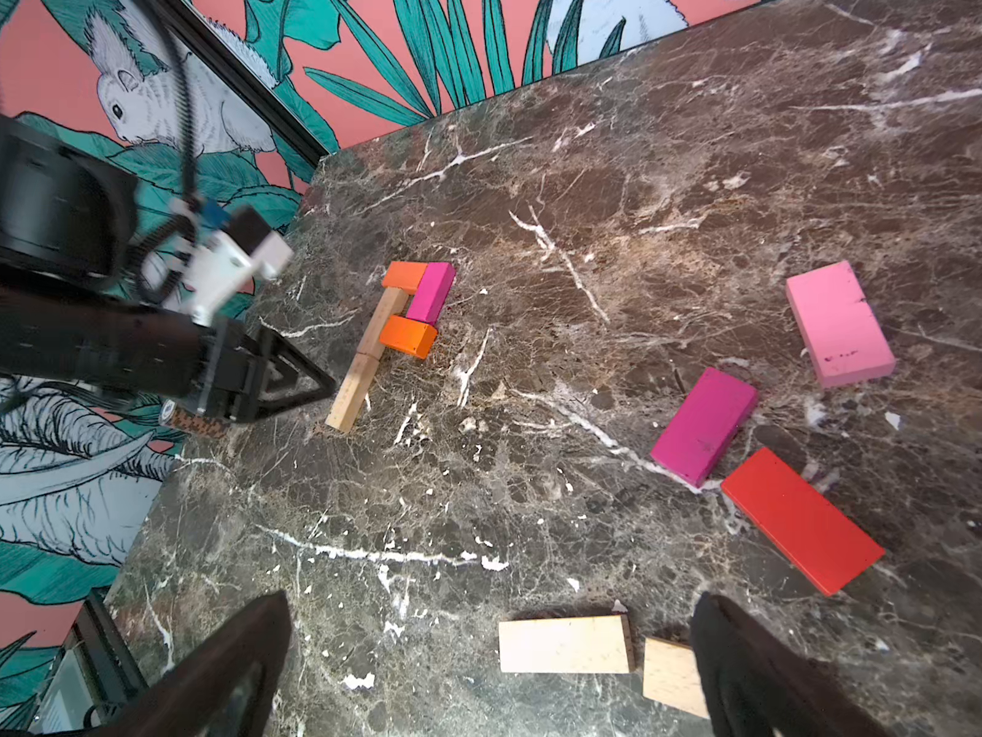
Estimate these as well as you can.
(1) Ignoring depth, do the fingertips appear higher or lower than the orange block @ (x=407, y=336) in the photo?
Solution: lower
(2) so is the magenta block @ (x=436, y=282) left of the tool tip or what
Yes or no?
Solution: yes
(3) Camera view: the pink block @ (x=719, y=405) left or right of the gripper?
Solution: right
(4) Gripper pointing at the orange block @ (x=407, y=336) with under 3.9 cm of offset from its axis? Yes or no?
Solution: no
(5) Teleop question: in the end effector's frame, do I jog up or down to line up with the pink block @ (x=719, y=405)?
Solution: down
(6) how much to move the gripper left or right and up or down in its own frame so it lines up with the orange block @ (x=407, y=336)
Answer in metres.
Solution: 0.08 m left; 0.06 m down
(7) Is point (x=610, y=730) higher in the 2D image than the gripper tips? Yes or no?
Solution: no
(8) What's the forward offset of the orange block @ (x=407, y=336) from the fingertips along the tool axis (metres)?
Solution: 0.31 m
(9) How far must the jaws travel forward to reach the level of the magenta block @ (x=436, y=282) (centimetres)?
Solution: 34 cm
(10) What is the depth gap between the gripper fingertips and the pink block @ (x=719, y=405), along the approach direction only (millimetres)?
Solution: 141 mm
